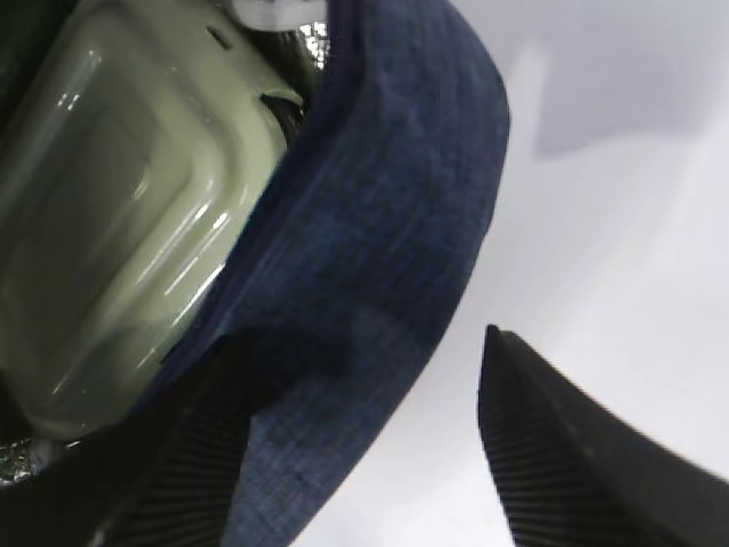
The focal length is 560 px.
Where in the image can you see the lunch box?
[125,205]

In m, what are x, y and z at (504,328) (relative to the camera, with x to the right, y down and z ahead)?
(0.051, 0.028, 0.208)

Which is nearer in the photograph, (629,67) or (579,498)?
(579,498)

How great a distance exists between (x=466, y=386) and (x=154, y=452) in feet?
0.51

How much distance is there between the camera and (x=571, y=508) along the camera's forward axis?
0.07m

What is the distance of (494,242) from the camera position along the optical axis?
0.683 feet

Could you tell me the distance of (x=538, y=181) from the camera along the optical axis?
0.20 metres

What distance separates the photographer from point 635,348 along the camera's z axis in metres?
0.19

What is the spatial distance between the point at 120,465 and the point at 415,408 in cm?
16.4

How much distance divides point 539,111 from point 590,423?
0.14 metres

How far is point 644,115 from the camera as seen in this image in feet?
0.62

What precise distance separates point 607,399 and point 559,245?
56 millimetres

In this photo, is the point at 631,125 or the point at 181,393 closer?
the point at 181,393

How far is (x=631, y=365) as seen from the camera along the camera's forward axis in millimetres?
193

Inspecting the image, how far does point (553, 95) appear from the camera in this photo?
0.20 m

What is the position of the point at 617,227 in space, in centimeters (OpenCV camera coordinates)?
(8.6, -0.9, 19.2)

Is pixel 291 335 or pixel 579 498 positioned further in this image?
pixel 291 335

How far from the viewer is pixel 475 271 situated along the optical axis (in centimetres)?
21.2
